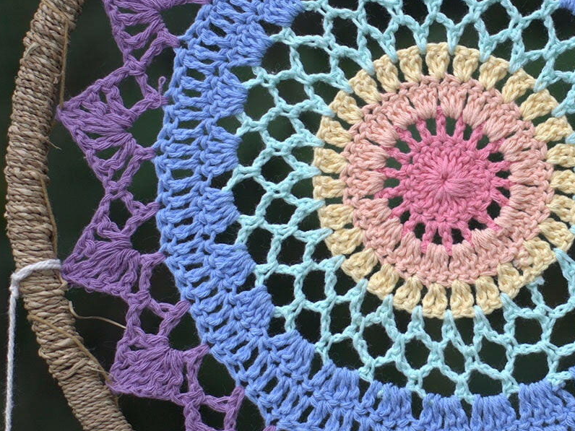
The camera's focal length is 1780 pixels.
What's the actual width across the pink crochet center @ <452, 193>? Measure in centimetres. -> 7 cm
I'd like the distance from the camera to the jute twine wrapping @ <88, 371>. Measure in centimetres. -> 60 cm
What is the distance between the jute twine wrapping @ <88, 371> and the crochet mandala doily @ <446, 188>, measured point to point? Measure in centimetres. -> 14 cm
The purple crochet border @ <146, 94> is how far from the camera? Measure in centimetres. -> 60 cm
